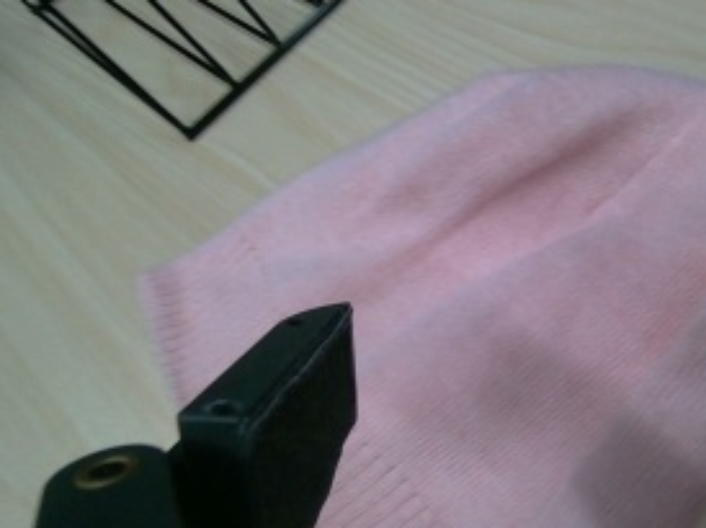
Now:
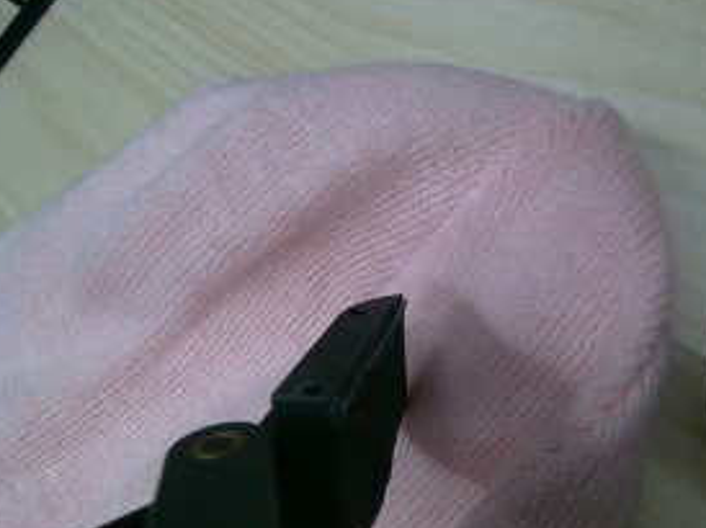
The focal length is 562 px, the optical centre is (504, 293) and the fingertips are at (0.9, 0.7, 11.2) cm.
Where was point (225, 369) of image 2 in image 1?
[476, 259]
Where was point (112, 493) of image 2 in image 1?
[385, 341]
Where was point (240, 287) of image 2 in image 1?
[501, 199]
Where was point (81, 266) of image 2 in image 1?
[391, 177]
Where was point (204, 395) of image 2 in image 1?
[458, 277]
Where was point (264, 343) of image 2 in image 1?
[509, 241]
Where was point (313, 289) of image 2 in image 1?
[552, 203]
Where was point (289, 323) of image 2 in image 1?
[531, 227]
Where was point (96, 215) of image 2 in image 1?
[411, 145]
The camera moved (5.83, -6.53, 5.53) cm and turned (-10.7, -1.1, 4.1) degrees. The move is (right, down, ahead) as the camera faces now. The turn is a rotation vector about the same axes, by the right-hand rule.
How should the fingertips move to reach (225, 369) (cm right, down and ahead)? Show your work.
Same point in image 1: (476, 259)
Lens distortion: small
Without the rotation = (476, 259) rotated by (10.7, 1.1, -4.1) degrees = (480, 153)
Shift in x = 480 - 225 = 255 px
Pixels from centre = 480 - 504 = -24 px
Depth = (focal length * move right - pixels from centre * move ahead) / shift = (562 * 5.83 - (-24) * 5.53) / 255 = (3276.46 - (-132.72)) / 255 = 3409.18 / 255 = 13.4 cm
Right of the camera = (x - centre x) * depth / focal length = (225 - 504) * 13.4 / 562 = -6.7 cm
Down from the camera = (y - centre y) * depth / focal length = (369 - 293) * 13.4 / 562 = 1.8 cm
From the fingertips = (right, down, depth) - fingertips = (-6.7, 1.8, 13.4) - (0.9, 0.7, 11.2) = (-7.6, 1.1, 2.2) cm
Between the fingers? no
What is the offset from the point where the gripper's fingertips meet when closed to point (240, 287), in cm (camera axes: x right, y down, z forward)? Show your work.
Same point in image 1: (501, 199)
Lens distortion: small
Without the rotation = (501, 199) rotated by (10.7, 1.1, -4.1) degrees = (501, 86)
Shift in x = 501 - 240 = 261 px
Pixels from centre = 501 - 504 = -3 px
Depth = (focal length * move right - pixels from centre * move ahead) / shift = (562 * 5.83 - (-3) * 5.53) / 261 = (3276.46 - (-16.59)) / 261 = 3293.05 / 261 = 12.6 cm
Right of the camera = (x - centre x) * depth / focal length = (240 - 504) * 12.6 / 562 = -5.9 cm
Down from the camera = (y - centre y) * depth / focal length = (287 - 293) * 12.6 / 562 = -0.1 cm
From the fingertips = (right, down, depth) - fingertips = (-5.9, -0.1, 12.6) - (0.9, 0.7, 11.2) = (-6.8, -0.8, 1.4) cm
Between the fingers? no
